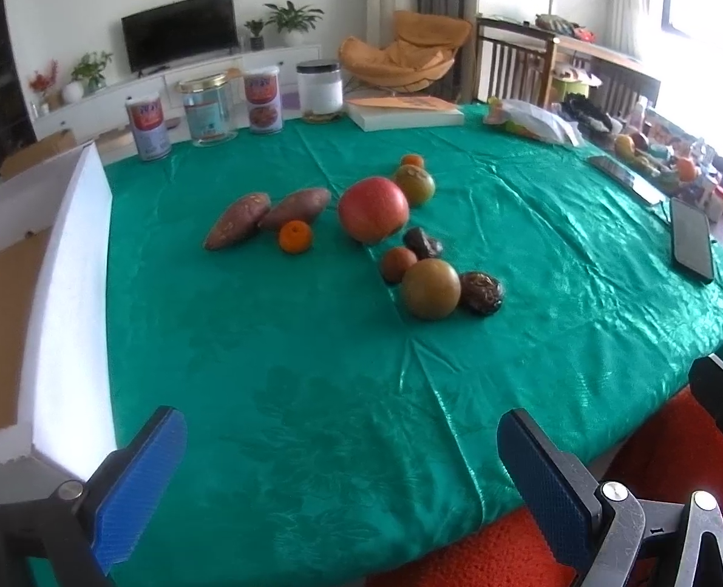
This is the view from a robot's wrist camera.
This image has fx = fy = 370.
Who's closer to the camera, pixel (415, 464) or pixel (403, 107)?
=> Pixel (415, 464)
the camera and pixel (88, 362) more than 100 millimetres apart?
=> Yes
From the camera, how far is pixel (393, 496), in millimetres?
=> 204 millimetres
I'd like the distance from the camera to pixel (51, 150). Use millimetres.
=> 1835 millimetres
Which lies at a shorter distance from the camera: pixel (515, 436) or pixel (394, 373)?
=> Pixel (515, 436)
